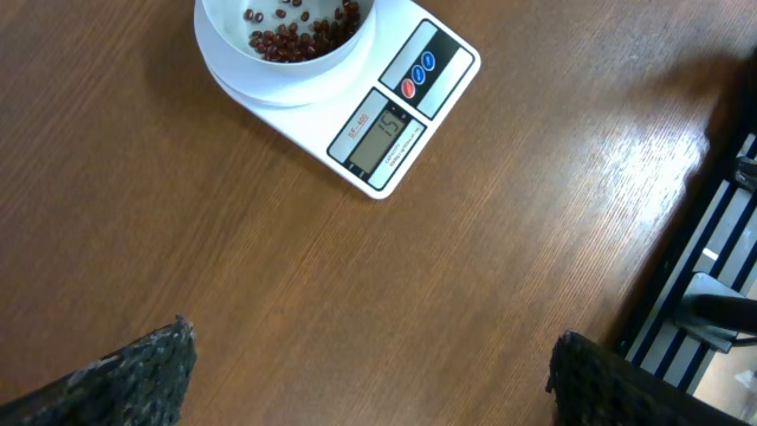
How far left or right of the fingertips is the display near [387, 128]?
Right: 7 millimetres.
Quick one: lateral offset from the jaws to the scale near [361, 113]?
Left: 15 millimetres.
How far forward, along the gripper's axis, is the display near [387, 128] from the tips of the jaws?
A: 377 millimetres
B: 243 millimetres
B
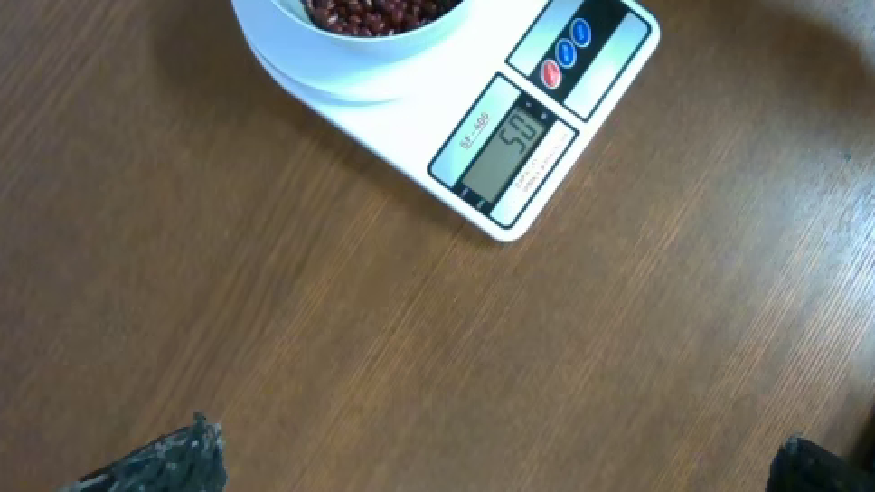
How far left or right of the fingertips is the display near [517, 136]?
Right: 7 millimetres.
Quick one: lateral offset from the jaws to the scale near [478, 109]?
Left: 15 millimetres.
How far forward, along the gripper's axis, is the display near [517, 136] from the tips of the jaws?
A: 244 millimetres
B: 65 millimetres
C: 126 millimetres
A
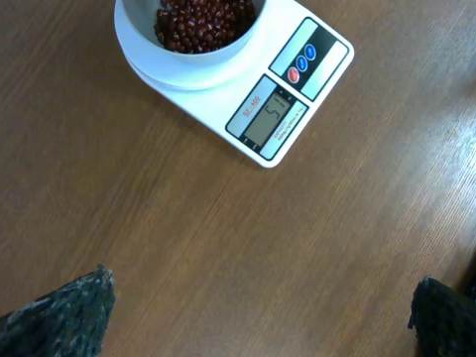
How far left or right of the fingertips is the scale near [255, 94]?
Left: 13 millimetres.
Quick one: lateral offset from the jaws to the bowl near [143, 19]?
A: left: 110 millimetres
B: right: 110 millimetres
A
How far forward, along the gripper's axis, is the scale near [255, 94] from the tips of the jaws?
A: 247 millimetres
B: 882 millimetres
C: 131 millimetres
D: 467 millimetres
A
